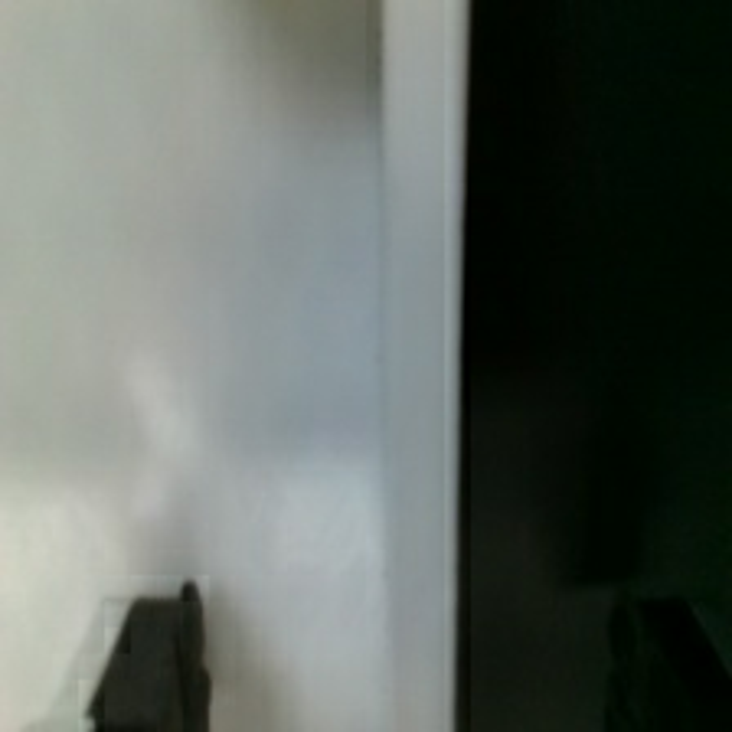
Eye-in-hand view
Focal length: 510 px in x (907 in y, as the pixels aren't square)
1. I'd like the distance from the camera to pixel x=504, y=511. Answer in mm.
The depth is 76 mm.
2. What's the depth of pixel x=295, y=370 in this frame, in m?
It's about 0.076 m away.
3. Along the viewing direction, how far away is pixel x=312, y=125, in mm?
Close to 70 mm.
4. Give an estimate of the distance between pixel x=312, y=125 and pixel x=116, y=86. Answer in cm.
Close to 2.6 cm.
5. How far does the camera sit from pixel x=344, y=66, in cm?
It's 6.8 cm away.
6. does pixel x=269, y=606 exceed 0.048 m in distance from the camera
Yes.
